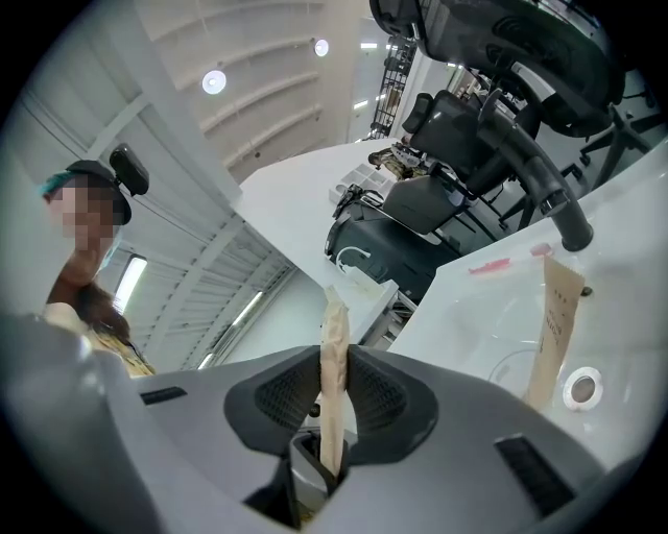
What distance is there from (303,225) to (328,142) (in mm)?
5911

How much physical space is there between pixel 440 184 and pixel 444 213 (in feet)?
0.588

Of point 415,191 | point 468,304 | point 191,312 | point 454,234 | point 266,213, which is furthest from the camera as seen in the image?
point 191,312

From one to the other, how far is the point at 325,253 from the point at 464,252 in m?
1.264

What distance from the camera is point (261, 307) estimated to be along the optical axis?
13.832ft

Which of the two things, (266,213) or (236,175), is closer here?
(266,213)

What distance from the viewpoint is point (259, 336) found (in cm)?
412.8

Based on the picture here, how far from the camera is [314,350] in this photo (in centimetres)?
9.6

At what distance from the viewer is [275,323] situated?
425.7 centimetres

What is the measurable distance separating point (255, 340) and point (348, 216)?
4.571 metres

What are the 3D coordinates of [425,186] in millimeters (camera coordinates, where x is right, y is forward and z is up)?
(512, 767, 464)

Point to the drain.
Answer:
[581, 388]

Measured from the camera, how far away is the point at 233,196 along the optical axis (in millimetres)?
1570

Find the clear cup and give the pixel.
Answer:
(520, 372)

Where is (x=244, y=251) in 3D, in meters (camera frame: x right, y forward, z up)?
(-1.753, 2.808, 0.306)

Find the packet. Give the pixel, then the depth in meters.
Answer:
(332, 359), 0.095 meters

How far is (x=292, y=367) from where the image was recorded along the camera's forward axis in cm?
7.4

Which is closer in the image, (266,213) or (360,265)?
(360,265)

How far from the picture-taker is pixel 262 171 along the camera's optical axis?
8.886ft

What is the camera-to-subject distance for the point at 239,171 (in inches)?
165.73
